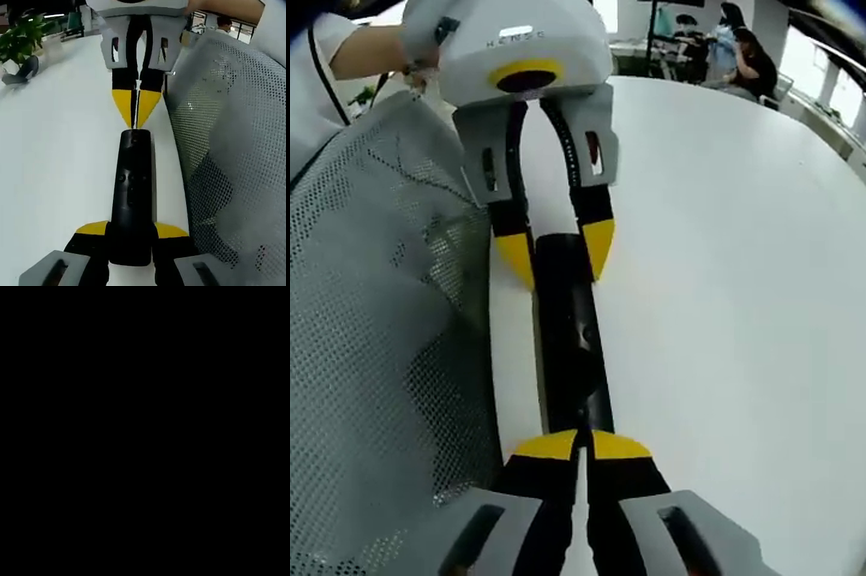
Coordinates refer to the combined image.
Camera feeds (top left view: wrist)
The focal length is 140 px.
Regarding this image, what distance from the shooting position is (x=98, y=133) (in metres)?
0.190

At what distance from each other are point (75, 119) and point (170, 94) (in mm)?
183

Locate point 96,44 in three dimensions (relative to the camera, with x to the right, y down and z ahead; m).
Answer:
(-0.253, -0.577, 0.617)

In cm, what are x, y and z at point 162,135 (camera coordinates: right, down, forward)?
(2.8, -1.1, 19.2)

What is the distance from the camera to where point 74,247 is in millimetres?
55

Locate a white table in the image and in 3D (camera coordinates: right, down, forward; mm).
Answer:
(35, 174), at (-148, 41, 143)

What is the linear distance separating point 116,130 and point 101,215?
4.65 inches

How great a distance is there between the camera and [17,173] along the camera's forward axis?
139 mm

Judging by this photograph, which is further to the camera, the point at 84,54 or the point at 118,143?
the point at 84,54

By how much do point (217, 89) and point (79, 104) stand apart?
23.6 centimetres

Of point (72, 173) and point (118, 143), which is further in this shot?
point (118, 143)

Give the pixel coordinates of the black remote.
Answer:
[133, 188]

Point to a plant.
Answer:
(15,44)

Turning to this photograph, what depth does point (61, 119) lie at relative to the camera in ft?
0.684

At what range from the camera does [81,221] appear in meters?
0.117

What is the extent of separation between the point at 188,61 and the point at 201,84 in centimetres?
6.4

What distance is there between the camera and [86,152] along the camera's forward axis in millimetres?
171

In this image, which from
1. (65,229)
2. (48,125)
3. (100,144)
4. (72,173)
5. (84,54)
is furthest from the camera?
(84,54)

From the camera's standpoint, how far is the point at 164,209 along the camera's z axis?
0.429 feet

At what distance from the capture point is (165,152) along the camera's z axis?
0.175m
